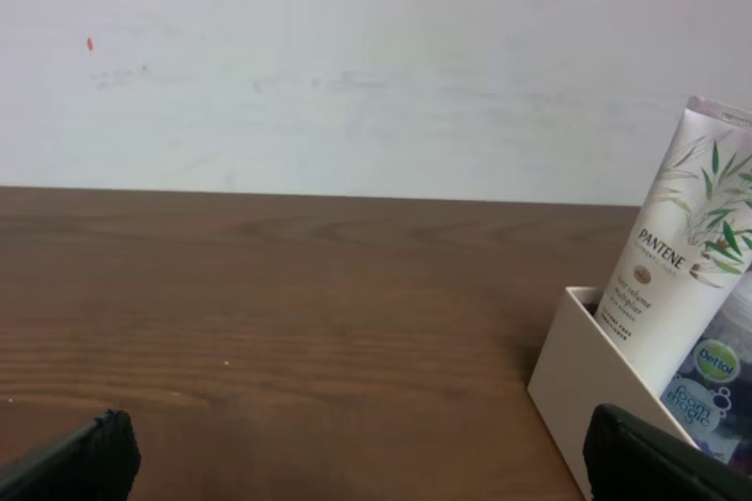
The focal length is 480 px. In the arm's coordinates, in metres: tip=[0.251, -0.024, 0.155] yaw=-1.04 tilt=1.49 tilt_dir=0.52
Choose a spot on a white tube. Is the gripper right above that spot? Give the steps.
White tube: pixel (736, 167)
Going straight down, the gripper lands: below the picture
Offset right in the picture ≈ 0.173 m
Offset up in the picture ≈ 0.139 m
Picture right, in the arm's axes = (cos(yaw), sin(yaw)) = (cos(-1.04), sin(-1.04)) = (0.506, -0.862)
Picture up, in the arm's axes = (-sin(yaw), cos(yaw)) = (0.862, 0.506)
Move = offset right * picture right + offset up * picture up = 0.173 * (0.506, -0.862) + 0.139 * (0.862, 0.506) = (0.207, -0.079) m
Target = tip + move = (0.251, -0.024) + (0.207, -0.079) = (0.458, -0.103) m
Length of the move = sqrt(0.207^2 + (-0.079)^2) = 0.222 m
Lined up (within 0.02 m)? 0.222 >= 0.02, so no
